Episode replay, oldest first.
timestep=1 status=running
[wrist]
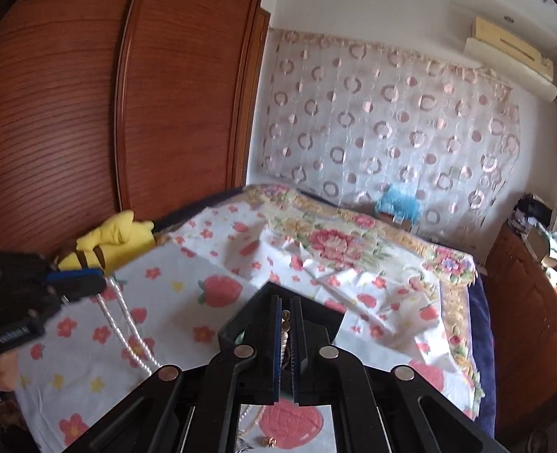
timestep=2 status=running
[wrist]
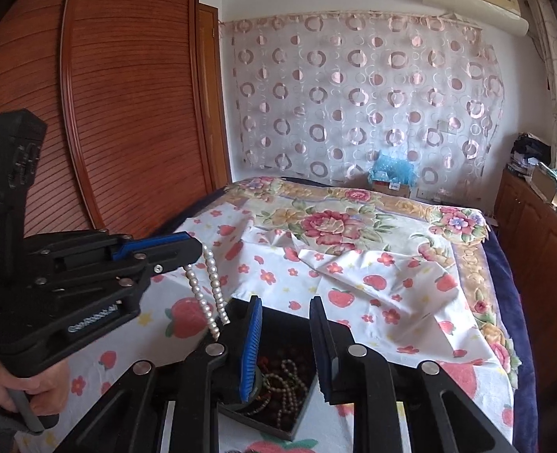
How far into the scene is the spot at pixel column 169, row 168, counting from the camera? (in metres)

1.06 meters

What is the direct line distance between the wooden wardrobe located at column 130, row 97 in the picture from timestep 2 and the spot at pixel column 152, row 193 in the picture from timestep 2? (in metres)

0.45 meters

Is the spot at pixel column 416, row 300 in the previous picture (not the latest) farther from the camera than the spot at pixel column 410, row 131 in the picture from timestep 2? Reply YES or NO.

NO

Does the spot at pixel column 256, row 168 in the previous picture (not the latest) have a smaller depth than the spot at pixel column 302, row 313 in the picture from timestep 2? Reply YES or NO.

NO

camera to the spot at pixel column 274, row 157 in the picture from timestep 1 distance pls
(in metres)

2.31 meters

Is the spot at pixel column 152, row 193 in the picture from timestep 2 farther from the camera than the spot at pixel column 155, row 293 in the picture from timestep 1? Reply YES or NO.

YES

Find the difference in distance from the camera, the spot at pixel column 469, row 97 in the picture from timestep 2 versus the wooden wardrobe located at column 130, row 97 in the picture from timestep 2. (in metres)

0.43 meters

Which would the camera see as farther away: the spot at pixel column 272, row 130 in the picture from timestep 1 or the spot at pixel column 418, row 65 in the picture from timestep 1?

the spot at pixel column 272, row 130 in the picture from timestep 1

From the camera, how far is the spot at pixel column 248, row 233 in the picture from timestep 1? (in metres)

1.03 meters

